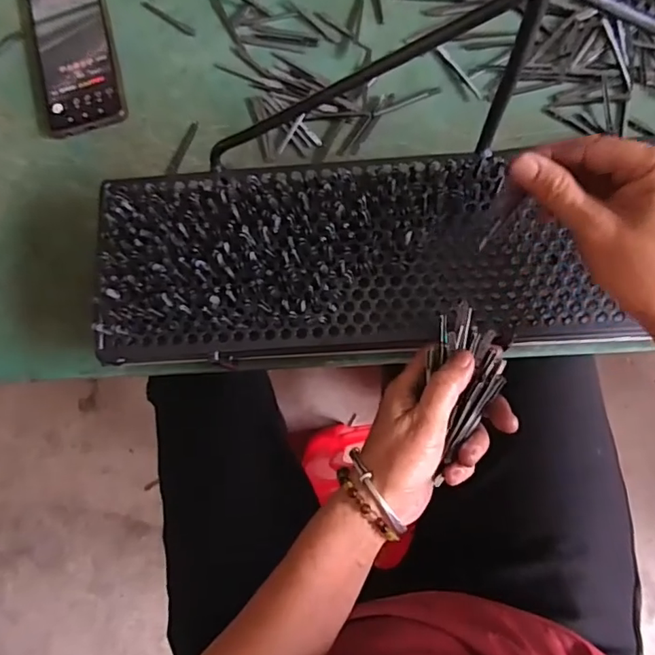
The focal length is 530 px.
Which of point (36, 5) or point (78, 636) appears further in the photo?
point (78, 636)

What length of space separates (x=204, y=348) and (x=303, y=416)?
66.9 cm

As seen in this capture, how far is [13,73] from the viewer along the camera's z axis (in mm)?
533

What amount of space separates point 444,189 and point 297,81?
0.669ft

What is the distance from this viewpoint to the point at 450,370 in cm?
33.0

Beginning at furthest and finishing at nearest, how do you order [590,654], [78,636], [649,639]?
[78,636] > [649,639] > [590,654]

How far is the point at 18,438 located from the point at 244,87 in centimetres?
95.1

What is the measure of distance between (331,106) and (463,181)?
0.16m

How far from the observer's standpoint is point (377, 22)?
49.6 centimetres

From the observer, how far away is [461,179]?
0.39 m

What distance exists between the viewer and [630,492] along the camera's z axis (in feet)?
3.32

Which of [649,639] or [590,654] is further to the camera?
[649,639]

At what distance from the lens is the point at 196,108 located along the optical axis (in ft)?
1.66

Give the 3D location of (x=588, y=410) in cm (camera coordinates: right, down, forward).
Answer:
(23.6, 7.4, 46.7)

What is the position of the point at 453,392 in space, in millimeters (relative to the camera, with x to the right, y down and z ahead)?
(79, 40, 326)

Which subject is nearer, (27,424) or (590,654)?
(590,654)

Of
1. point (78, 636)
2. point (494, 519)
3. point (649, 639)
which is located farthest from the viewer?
point (78, 636)

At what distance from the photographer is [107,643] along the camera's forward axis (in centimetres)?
105.5

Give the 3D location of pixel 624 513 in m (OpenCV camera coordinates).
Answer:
(0.264, 0.164, 0.458)

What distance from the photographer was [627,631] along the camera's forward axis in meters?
0.42

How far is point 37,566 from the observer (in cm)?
111.3

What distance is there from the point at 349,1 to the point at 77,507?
1.06m

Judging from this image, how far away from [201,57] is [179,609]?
0.52 metres
